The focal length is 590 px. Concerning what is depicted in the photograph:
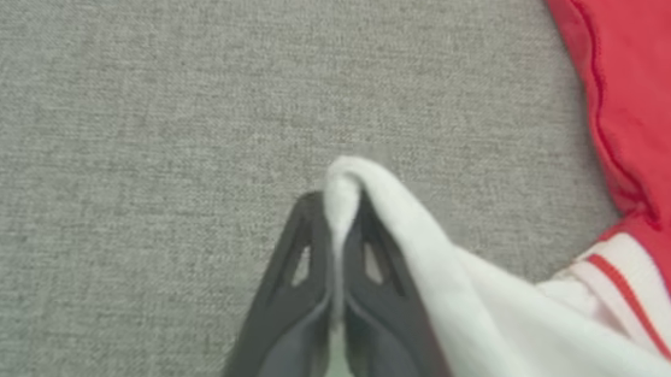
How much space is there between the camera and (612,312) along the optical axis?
0.12m

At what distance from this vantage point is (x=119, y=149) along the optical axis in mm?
143

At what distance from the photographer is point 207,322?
0.12 m

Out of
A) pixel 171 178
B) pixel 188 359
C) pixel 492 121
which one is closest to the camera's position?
pixel 188 359

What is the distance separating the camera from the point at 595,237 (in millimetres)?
146

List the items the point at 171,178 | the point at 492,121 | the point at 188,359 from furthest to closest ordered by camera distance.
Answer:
the point at 492,121 → the point at 171,178 → the point at 188,359

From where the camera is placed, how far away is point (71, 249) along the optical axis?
0.421ft

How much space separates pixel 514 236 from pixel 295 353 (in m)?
0.09

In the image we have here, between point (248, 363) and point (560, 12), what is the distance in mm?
157

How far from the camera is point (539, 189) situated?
15.2 centimetres

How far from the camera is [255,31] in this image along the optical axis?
0.555ft

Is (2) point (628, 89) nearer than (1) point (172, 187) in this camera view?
No

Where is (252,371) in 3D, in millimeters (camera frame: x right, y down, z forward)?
(-10, 22, 70)

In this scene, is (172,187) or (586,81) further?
(586,81)

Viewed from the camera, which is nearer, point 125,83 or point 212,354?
point 212,354

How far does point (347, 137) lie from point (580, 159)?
6.2 cm

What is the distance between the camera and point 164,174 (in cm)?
14.1

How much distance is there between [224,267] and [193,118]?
4.3 centimetres

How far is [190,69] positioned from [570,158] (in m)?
0.10

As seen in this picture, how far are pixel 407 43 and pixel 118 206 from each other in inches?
3.70

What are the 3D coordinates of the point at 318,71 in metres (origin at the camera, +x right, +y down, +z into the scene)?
(-0.005, -0.033, 0.164)

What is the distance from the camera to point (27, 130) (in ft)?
0.47

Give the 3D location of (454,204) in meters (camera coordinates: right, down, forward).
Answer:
(0.029, 0.004, 0.146)
